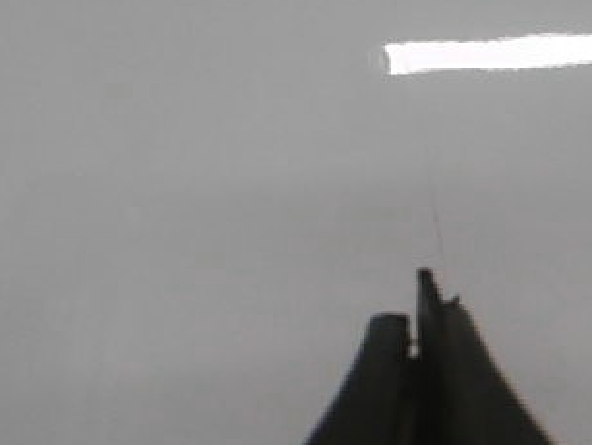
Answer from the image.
* **camera depth of the point at [14, 178] (millimeters):** 332
* **line length the point at [453, 426] to the point at [14, 178] (millimeters):** 270
* **the point at [453, 426] camera range (millimeters):** 87
* **which nearer the point at [445, 35] or the point at [447, 353]:** point at [447, 353]
* **the point at [283, 256] depth (from camera) (millimeters):** 314
* **the point at [325, 376] distance from viewpoint (millimeters):** 311
